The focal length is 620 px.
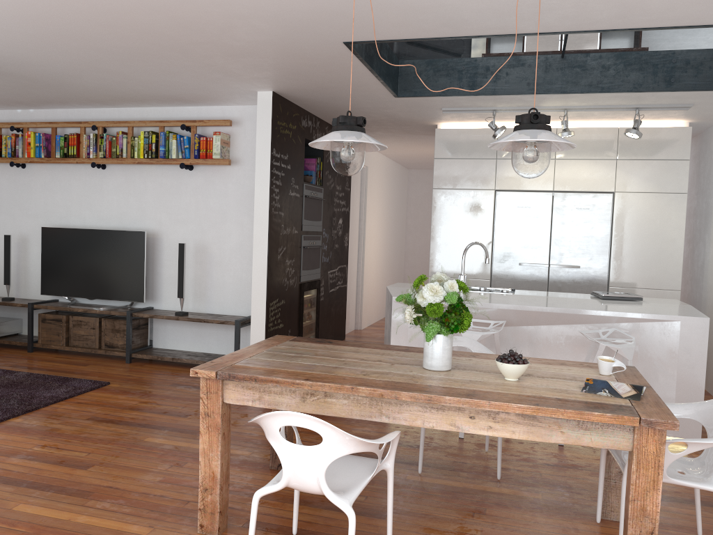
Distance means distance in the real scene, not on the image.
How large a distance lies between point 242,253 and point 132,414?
2043 mm

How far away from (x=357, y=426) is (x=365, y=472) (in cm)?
186

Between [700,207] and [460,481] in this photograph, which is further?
[700,207]

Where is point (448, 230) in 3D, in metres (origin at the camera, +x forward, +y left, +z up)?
(6.39, -0.95, 0.39)

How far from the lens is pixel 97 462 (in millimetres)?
3453

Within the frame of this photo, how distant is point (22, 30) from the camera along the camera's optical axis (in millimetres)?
3812

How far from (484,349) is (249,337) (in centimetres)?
284

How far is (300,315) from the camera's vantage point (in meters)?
6.11

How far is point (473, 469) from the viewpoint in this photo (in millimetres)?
3577

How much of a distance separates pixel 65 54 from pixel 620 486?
4.40 m

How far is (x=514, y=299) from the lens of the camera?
15.1 ft

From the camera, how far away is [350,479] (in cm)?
240

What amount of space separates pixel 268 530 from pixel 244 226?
3.62m

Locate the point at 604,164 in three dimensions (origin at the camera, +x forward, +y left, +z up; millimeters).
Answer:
(5960, -2396, 991)

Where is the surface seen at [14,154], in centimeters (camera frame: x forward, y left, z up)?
(642, 356, 118)

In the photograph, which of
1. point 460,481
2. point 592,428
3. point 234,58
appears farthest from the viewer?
point 234,58

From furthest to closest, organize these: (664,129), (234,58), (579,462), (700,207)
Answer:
(700,207) → (664,129) → (234,58) → (579,462)

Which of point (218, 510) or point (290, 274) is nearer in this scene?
point (218, 510)

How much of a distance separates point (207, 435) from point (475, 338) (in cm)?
210

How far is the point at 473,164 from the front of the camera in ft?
20.6

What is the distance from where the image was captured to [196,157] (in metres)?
5.87

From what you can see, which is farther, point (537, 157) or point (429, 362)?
point (429, 362)

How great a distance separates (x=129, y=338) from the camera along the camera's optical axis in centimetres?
591
